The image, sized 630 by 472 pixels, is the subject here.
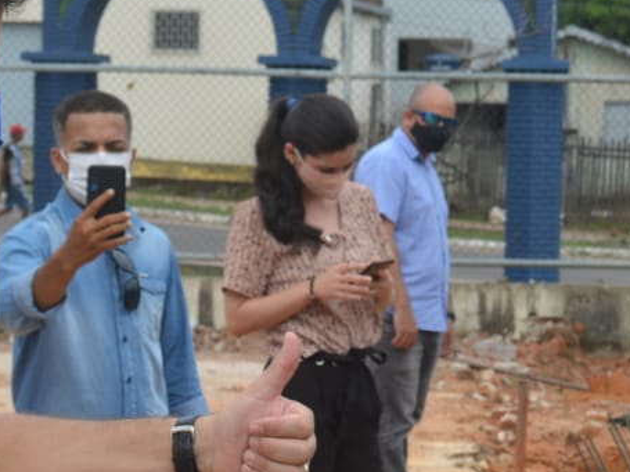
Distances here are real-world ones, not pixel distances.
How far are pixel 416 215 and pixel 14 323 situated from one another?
372cm

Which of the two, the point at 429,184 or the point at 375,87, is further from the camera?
the point at 375,87

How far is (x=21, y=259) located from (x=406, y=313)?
2.86 m

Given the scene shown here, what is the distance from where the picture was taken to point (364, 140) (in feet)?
49.1

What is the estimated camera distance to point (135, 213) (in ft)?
16.6

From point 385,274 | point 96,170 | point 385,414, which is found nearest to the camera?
point 96,170

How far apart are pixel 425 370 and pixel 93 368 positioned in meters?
3.78

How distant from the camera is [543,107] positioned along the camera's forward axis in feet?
42.8

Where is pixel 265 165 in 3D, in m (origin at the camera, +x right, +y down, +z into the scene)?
(-0.16, -0.22, 5.74)

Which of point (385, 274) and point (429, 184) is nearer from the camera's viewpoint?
point (385, 274)

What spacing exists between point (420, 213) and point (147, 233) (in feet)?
11.0

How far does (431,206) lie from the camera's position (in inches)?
326

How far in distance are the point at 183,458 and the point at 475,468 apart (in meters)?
7.26

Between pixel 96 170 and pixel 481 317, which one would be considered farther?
pixel 481 317

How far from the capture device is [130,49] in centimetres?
3036

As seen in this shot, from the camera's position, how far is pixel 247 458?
2526 millimetres

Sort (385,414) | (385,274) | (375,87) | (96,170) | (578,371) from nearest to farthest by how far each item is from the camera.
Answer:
(96,170) < (385,274) < (385,414) < (578,371) < (375,87)

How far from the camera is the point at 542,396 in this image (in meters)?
12.4

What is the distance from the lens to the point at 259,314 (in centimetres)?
554

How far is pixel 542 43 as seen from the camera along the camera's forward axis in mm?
13771

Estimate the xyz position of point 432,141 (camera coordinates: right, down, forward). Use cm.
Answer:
(54, -43, 828)

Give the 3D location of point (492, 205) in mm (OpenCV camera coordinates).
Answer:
(1326, -228, 13585)

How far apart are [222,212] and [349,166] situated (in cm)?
879
